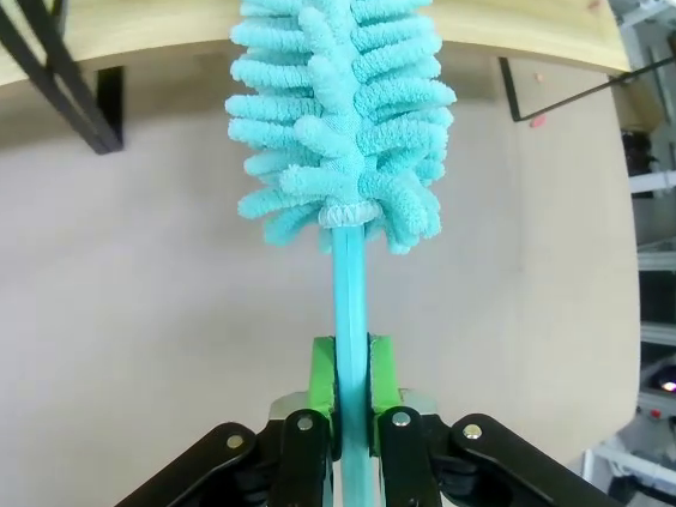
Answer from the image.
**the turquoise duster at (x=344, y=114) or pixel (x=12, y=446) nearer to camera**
turquoise duster at (x=344, y=114)

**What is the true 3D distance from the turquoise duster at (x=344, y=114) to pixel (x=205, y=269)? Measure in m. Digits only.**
0.253

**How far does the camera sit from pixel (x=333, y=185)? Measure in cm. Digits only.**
11.4

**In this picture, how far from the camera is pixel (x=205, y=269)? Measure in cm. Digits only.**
33.8

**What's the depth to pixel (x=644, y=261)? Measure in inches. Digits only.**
51.4

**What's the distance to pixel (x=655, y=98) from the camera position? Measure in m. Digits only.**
1.766

